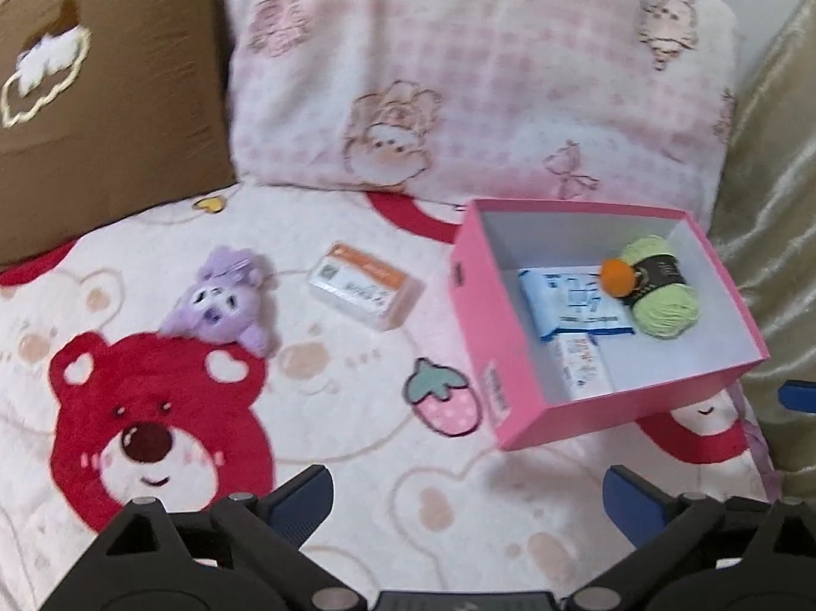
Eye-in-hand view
### After a 180-degree roll of the camera about its lens axis, is the purple plush pictured to the left or right of the green yarn ball?
right

### Reading the image from left to right, which do you come to first, the purple plush or the orange-and-white packet located at (360, 284)?
the purple plush

### If the green yarn ball tows the orange-and-white packet located at (360, 284) behind it, which way is the pair heading in the image, left or right?
right

